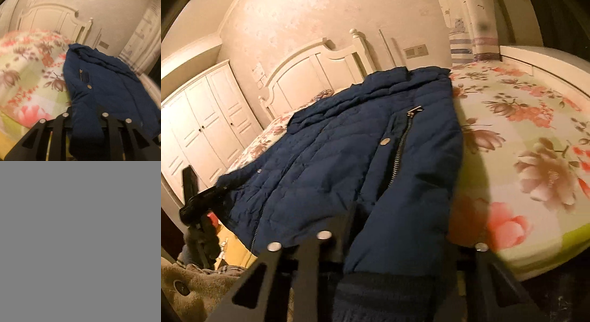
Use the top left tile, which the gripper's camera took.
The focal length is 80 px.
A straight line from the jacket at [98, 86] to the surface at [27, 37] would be 37.8 centimeters long.
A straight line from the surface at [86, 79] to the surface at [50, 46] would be 21.1 centimeters long.
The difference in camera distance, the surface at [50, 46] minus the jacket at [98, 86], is 6.8 centimeters.
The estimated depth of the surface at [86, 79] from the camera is 23.1 centimeters.
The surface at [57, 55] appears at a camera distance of 29.9 centimeters.
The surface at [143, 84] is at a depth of 56.4 centimeters.
